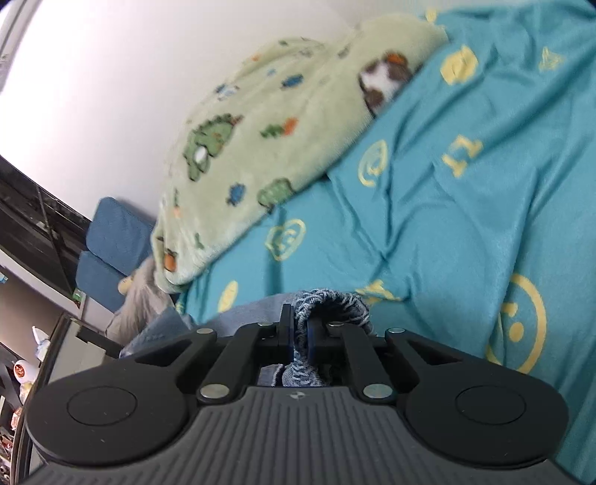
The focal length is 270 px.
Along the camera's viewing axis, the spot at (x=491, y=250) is 6 inches out.
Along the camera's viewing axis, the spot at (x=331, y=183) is 17 inches out.
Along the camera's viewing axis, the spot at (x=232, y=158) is 22 inches out.
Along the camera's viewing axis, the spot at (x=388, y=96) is 14 inches out.
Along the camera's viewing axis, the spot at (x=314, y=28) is 35 inches out.
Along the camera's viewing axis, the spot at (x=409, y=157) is 11 inches out.
